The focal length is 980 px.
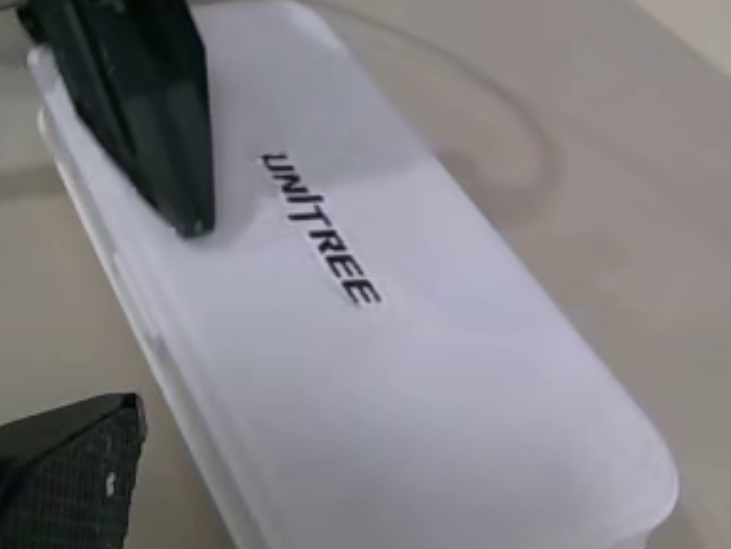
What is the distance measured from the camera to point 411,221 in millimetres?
242

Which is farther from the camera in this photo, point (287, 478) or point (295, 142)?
point (295, 142)

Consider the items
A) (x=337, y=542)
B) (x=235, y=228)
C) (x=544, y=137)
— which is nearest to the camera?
(x=337, y=542)

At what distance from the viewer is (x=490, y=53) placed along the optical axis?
34.3 centimetres

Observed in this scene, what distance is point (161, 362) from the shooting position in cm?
21.5

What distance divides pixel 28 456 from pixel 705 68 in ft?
1.110

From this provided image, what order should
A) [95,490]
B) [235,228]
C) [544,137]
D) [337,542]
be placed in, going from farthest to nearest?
[544,137], [235,228], [337,542], [95,490]

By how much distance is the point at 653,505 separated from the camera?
0.632 feet

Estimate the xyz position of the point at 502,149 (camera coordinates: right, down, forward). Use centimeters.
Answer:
(4.3, -3.8, 30.2)

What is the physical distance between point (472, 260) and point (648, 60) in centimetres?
16.5

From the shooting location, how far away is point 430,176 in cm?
25.6

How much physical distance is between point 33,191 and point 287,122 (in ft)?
0.227

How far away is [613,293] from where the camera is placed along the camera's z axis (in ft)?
0.863

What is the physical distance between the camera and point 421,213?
24.4cm

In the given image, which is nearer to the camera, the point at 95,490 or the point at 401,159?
the point at 95,490

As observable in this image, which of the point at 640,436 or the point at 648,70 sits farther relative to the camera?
the point at 648,70

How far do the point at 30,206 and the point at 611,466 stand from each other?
0.526 feet

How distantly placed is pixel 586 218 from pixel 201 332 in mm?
128

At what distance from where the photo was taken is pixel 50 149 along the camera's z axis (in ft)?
0.882

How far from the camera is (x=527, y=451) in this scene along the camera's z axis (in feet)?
0.651

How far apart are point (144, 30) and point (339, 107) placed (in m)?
0.061

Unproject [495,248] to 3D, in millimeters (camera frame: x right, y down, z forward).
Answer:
(32, -6, 239)

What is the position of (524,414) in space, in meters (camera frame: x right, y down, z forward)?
(0.034, 0.029, 0.204)
